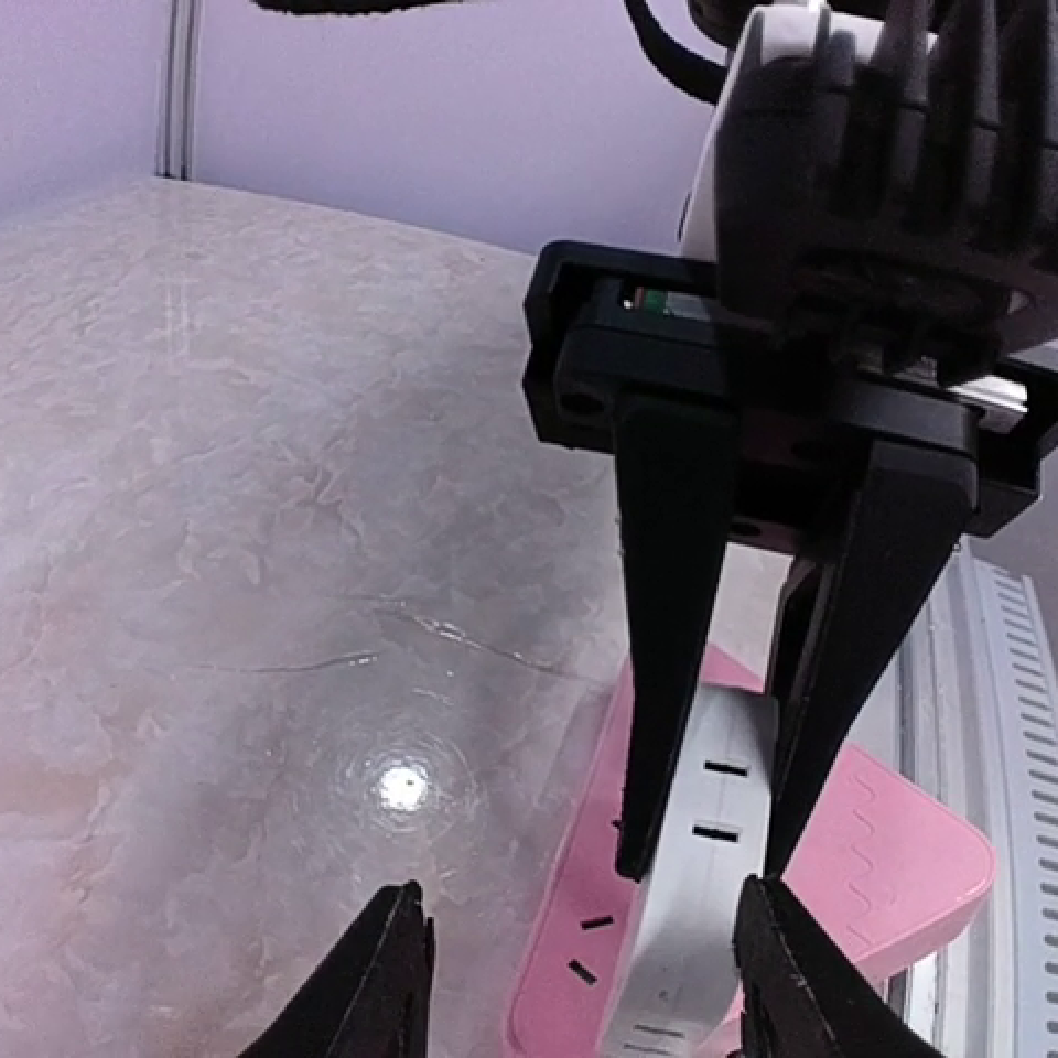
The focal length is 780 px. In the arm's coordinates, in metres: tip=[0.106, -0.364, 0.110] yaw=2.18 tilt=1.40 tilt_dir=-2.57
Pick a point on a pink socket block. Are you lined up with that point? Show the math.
Pink socket block: pixel (893, 871)
Spot straight below the gripper: (581, 915)
Error right in the picture ≈ 0.092 m
Error up in the picture ≈ 0.041 m
Picture right, in the arm's axes = (cos(yaw), sin(yaw)) = (cos(2.18), sin(2.18)) = (-0.572, 0.820)
Picture up, in the arm's axes = (-sin(yaw), cos(yaw)) = (-0.820, -0.572)
Move = error right × picture right + error up × picture up = 0.092 × (-0.572, 0.820) + 0.041 × (-0.820, -0.572) = (-0.086, 0.052) m
New position = tip + move = (0.106, -0.364) + (-0.086, 0.052) = (0.020, -0.312) m
Length of the move = √((-0.086)² + 0.052²) = 0.100 m
Lined up (within 0.02 m)? 0.100 ≥ 0.02, so no
